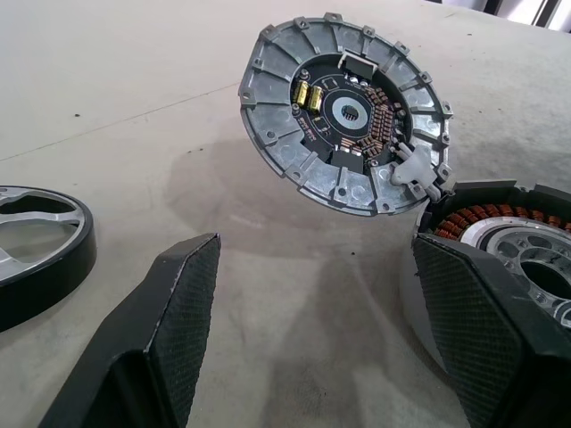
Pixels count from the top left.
What is the distance between the camera and the spot at 532,165?
[A] 136 mm
[B] 326 mm
[C] 88 mm
[D] 210 mm
D
Between the spot at 417,382 and the spot at 532,165, what's the distance?
[A] 290 mm
[B] 166 mm
B
Which is the more faraway one, the spot at 190,390 or the spot at 417,382?
[A] the spot at 417,382
[B] the spot at 190,390
A
How far off is the spot at 360,102 from whoever took this picture?
[A] 86 mm
[B] 242 mm
[C] 144 mm
C
What is the distance between the camera and the spot at 478,290?
[A] 69 mm
[B] 280 mm
[C] 139 mm
[D] 34 mm
A
Straight-line distance, the spot at 509,196 to the spot at 190,390?
[A] 141 mm
[B] 90 mm
A
